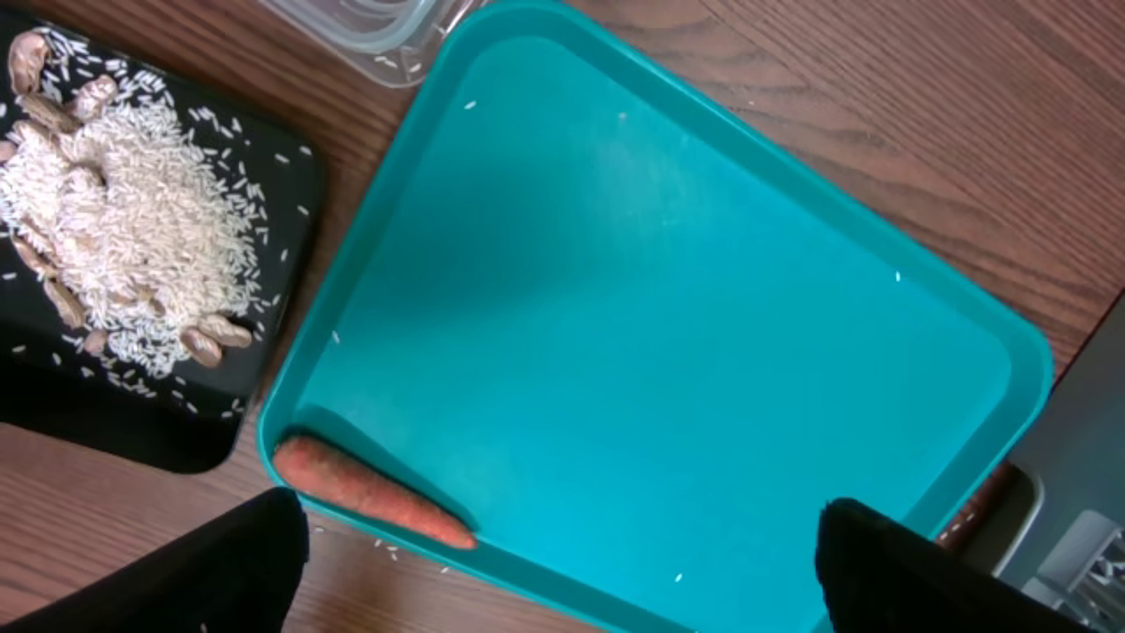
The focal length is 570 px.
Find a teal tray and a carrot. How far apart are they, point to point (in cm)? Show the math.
Teal tray: pixel (658, 354), depth ≈ 33.2 cm
Carrot: pixel (319, 468), depth ≈ 30.7 cm
Offset in the image plane ≈ 19.6 cm
Depth offset = 33.2 - 30.7 = 2.5 cm
Distance = √(offset in the image plane² + depth offset²) = √(19.6² + 2.5²) = 19.8 cm
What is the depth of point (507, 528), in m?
0.359
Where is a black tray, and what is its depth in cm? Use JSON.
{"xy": [67, 405], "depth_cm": 30.0}
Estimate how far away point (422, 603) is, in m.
0.373
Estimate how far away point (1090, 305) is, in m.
0.354
